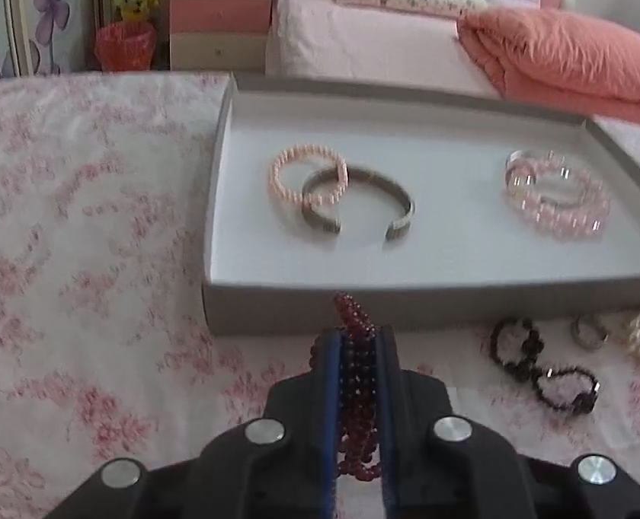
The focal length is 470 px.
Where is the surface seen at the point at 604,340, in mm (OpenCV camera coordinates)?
(155, 48, 221)

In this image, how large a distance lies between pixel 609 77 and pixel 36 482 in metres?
1.426

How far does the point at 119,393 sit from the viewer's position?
0.180 m

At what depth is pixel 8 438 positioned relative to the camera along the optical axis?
0.153 m

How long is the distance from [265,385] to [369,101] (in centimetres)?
24.2

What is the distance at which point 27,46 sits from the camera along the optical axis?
120.1 cm

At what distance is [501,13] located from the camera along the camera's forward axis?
3.946 feet

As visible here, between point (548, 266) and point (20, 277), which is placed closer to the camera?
point (20, 277)

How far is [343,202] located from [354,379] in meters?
0.178

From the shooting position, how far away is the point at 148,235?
0.247 meters

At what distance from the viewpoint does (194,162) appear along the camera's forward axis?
0.978ft

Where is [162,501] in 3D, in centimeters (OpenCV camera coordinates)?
(-2.6, 4.0, 6.6)

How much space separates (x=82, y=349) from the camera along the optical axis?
0.191 metres

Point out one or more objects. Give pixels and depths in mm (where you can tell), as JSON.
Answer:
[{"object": "metal cuff", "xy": [360, 206], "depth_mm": 280}, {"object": "pink bead bracelet", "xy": [306, 176]}, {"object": "pale pink bracelet", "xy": [558, 195]}, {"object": "silver ring", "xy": [588, 332]}, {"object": "dark red bead bracelet", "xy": [360, 393]}, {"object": "grey tray", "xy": [436, 297], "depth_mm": 200}]

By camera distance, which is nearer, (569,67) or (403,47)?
(569,67)

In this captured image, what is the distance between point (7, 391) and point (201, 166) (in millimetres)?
186

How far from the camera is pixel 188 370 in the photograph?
0.632ft

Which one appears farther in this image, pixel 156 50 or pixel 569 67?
pixel 156 50
